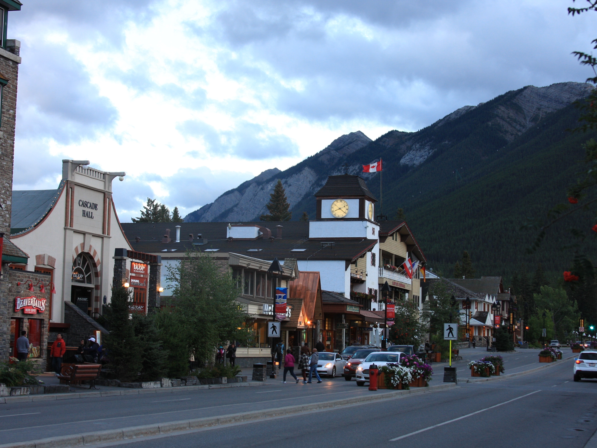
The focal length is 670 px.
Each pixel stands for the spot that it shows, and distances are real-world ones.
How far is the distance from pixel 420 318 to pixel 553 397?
3511 cm

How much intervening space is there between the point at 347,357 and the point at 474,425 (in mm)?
25682

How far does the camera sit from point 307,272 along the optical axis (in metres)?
51.5

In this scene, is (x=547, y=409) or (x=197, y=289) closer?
(x=547, y=409)

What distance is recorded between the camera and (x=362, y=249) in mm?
61735

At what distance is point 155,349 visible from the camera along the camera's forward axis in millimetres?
25342

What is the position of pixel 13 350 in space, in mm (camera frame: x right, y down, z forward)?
(-12177, 5396, 28891)

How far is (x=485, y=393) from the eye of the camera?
1015 inches

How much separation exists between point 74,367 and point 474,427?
13.2m

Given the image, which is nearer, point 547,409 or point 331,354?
point 547,409

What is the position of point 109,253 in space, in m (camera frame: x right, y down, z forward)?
(-10.25, 1.63, 36.71)

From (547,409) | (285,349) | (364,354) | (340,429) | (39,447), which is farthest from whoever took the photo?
(285,349)

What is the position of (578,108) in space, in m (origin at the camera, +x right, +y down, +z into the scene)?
(4.02, -1.66, 9.68)

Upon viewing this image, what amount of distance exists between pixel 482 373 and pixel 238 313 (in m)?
13.6

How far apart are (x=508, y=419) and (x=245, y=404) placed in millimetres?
6874

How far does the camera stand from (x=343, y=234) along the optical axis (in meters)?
65.5

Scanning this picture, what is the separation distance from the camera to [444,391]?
2638 cm

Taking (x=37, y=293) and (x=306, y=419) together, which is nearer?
(x=306, y=419)

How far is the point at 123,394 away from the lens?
22531 millimetres

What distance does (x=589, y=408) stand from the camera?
21.5 meters

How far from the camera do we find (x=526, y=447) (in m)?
12.6

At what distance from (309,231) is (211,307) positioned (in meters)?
37.4

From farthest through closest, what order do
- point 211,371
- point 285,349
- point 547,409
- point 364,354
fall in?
1. point 285,349
2. point 364,354
3. point 211,371
4. point 547,409
